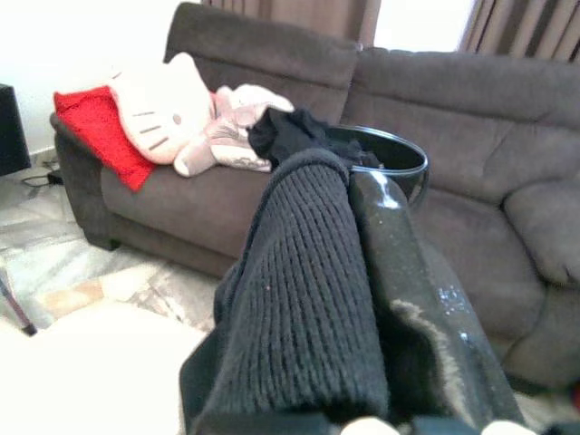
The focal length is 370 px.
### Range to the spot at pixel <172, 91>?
The distance between the lens and the spot at pixel <172, 91> is 114.6 centimeters.

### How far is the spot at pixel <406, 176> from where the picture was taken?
The depth of the spot at pixel <406, 176> is 68.3 centimeters.

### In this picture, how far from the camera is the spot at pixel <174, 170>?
As far as I can tell, the spot at pixel <174, 170> is 116.9 centimeters from the camera.

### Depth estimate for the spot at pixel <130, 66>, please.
Seen from the camera, the spot at pixel <130, 66> lies at a depth of 107.3 centimeters.

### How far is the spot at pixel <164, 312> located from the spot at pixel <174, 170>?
The direct distance between the spot at pixel <164, 312> and the spot at pixel <174, 170> works out to 46.9 centimeters.

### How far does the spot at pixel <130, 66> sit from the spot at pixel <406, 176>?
The straight-line distance between the spot at pixel <406, 176> and the spot at pixel <130, 66> is 87.2 centimeters.

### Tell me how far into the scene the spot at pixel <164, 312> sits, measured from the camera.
The camera sees the spot at pixel <164, 312> at a depth of 121.4 centimeters.

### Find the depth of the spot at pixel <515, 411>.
The distance between the lens and the spot at pixel <515, 411> is 6.8 centimeters.

